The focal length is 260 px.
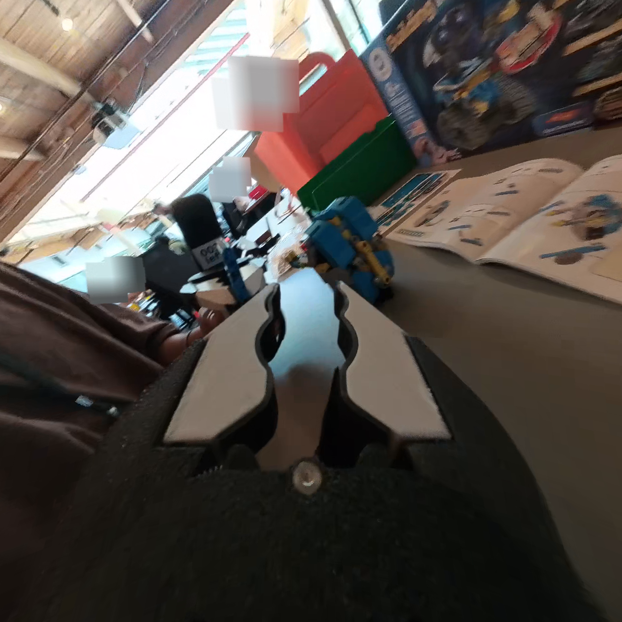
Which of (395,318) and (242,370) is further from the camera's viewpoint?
(395,318)

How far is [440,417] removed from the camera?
67 millimetres

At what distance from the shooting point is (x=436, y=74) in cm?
36.8

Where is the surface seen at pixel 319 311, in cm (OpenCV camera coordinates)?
(1.3, 0.1, 38.3)

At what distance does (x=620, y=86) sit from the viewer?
252mm

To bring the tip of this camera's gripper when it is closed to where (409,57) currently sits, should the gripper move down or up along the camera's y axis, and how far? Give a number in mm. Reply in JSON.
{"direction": "up", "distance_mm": 350}

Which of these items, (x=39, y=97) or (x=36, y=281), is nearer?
(x=36, y=281)

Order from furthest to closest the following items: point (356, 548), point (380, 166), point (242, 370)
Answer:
1. point (380, 166)
2. point (242, 370)
3. point (356, 548)

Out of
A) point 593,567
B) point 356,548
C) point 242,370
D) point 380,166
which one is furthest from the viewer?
point 380,166

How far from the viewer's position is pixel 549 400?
0.146 meters

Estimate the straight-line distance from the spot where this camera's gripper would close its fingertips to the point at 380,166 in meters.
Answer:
0.510

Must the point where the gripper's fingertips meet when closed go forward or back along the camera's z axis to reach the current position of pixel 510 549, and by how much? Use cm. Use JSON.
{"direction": "back", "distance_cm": 11.0}

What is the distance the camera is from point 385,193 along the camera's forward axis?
574 mm

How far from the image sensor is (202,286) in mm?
246

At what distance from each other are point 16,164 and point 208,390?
5.869 meters

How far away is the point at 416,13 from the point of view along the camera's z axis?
32.8cm

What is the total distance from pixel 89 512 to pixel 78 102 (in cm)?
601.6

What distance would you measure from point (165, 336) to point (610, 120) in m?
0.647

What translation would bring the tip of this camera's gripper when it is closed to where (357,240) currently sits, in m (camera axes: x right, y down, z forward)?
(0.048, -0.056, 0.111)

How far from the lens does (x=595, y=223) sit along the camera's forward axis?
0.192 meters

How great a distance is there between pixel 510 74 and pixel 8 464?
612 millimetres

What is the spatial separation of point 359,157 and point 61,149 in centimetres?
589.5

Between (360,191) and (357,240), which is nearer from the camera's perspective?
(357,240)

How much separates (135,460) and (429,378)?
0.256 ft

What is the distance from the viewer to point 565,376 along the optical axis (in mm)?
149

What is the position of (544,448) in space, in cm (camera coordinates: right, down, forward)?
(12.0, 7.1, 13.4)

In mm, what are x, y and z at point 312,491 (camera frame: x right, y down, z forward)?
(0, 36, 51)
